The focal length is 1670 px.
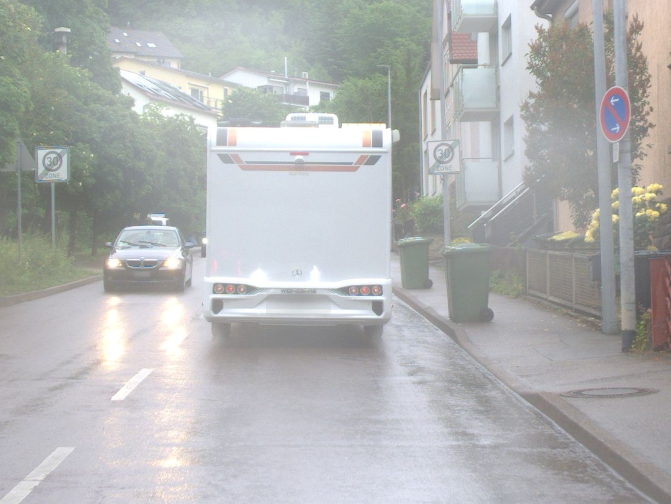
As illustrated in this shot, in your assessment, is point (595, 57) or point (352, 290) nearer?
point (352, 290)

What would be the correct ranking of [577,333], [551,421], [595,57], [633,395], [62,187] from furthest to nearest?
[62,187], [595,57], [577,333], [633,395], [551,421]

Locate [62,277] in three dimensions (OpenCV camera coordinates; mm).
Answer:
(-5991, 547, 36661)

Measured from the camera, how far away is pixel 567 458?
10757 millimetres

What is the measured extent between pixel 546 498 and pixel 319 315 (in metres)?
10.3

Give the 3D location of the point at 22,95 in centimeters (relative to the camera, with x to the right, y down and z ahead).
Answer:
(-582, -287, 3098)

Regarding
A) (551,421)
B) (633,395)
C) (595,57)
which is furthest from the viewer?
(595,57)

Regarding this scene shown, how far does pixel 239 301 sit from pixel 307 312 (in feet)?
2.61

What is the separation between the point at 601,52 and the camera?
24.9 m

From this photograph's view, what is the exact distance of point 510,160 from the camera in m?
48.9

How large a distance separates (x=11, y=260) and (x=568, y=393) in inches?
853

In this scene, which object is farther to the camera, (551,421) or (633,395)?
(633,395)

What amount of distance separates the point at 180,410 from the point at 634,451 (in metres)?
4.46

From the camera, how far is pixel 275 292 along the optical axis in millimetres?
19306

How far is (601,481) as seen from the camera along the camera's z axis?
986cm

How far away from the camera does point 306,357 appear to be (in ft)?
63.0

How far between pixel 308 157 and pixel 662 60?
11.5 metres

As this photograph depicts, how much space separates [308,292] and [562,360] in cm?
311

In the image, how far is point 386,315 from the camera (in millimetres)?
19366

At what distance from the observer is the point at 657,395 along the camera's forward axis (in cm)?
1326

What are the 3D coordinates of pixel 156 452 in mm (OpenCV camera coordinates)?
(-1178, 1306, 10978)

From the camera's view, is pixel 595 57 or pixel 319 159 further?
pixel 595 57

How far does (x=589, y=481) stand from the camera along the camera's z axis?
32.3 ft
